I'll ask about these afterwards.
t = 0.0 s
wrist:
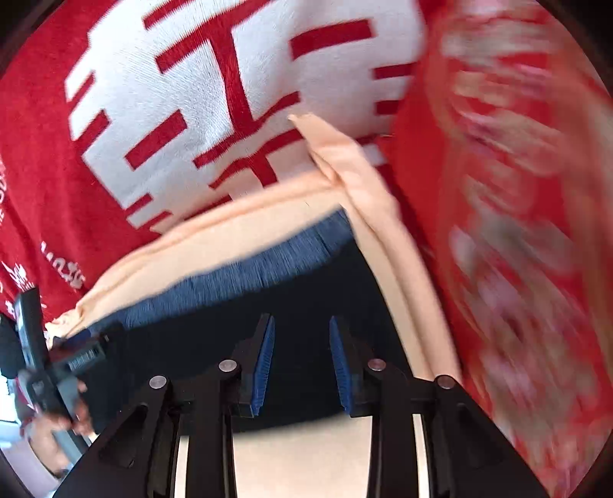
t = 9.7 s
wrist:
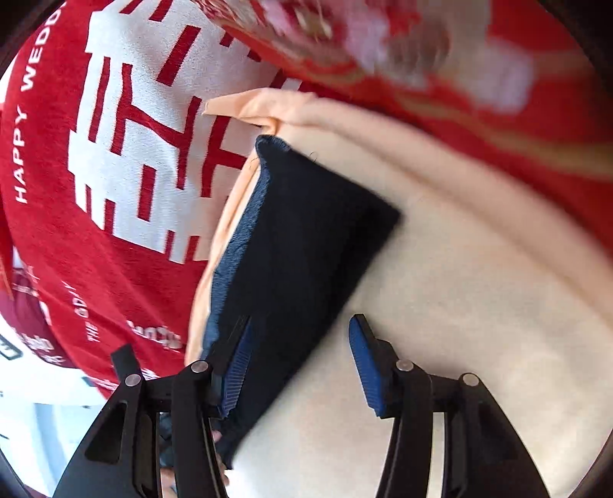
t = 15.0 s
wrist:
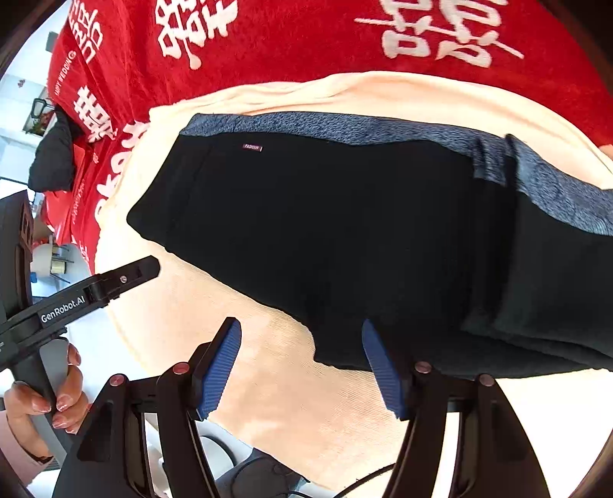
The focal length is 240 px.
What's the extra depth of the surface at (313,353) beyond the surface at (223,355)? The surface at (313,353) is 7.9 centimetres farther back.
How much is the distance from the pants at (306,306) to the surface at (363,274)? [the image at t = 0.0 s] About 5.0 centimetres apart.
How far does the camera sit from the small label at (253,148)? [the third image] Roughly 21.2 centimetres.
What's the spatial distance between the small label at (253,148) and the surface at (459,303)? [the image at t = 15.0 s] Around 22.3 centimetres, point to point.
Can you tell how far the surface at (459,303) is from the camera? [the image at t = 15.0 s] Roughly 12.6 centimetres.
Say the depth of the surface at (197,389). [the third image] That's 6.4 centimetres.
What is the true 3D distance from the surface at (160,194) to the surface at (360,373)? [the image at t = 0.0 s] Estimated: 26.4 centimetres.
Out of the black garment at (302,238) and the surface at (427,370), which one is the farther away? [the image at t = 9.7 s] That's the black garment at (302,238).
